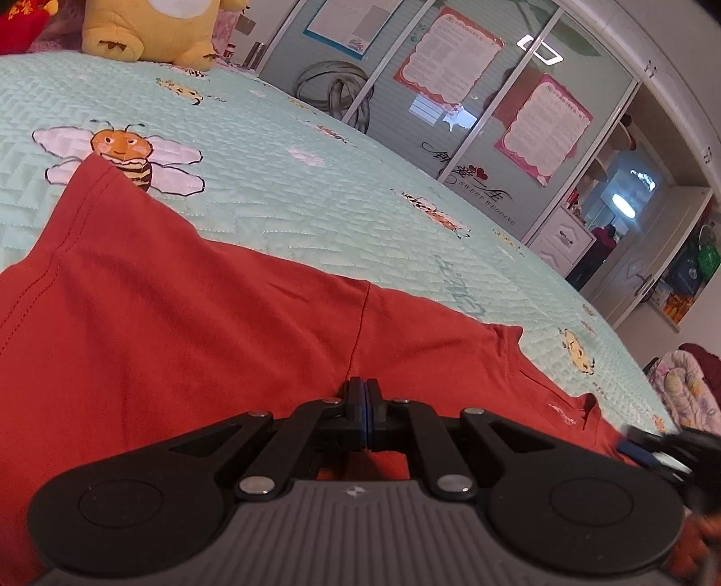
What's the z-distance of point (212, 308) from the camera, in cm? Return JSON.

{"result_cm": 12.3}

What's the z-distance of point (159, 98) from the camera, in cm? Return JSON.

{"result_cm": 30.7}

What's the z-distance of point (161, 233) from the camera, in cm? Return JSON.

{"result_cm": 12.7}

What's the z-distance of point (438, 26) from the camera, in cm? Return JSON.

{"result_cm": 141.4}

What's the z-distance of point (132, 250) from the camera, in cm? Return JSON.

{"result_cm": 10.9}

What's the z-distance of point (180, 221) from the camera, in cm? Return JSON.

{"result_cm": 14.5}

